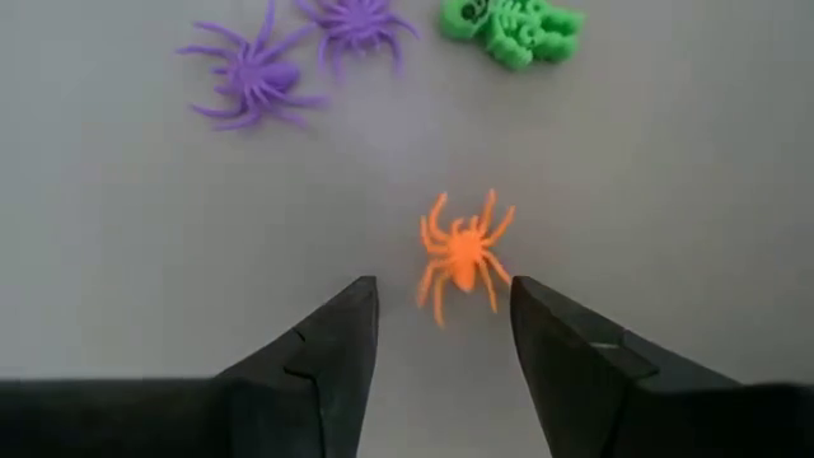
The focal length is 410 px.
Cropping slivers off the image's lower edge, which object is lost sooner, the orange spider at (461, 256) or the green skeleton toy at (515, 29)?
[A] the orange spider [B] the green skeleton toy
A
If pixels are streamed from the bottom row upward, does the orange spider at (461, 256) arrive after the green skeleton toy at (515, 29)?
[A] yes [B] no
B
